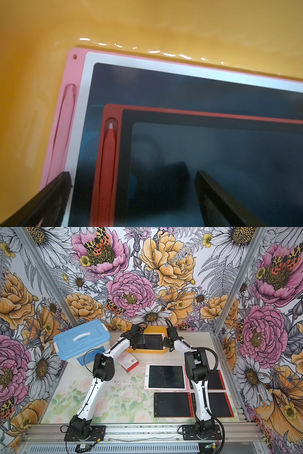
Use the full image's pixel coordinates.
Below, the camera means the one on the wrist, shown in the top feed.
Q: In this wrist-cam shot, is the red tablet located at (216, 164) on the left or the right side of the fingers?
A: right
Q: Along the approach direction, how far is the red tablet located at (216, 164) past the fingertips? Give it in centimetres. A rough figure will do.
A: 2 cm
